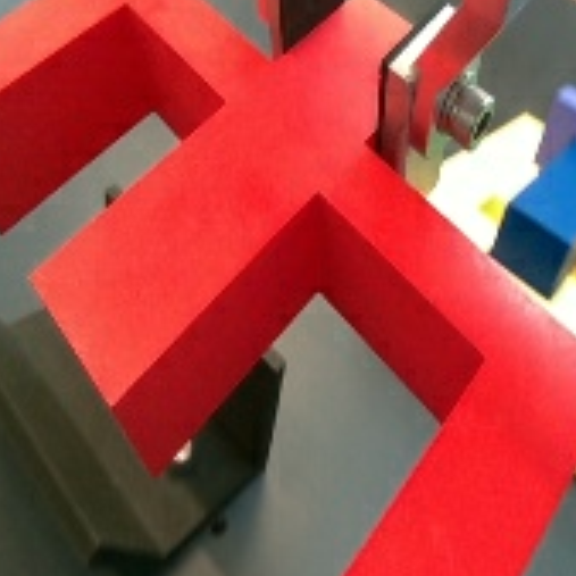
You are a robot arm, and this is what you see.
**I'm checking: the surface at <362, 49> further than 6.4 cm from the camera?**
yes

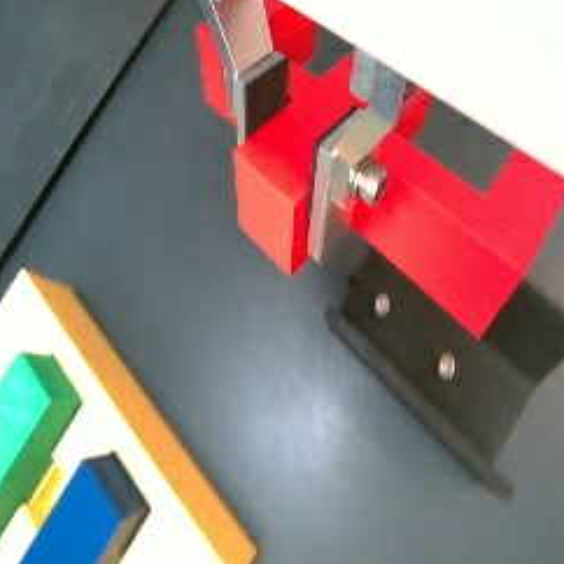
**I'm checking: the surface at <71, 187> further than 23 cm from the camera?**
yes

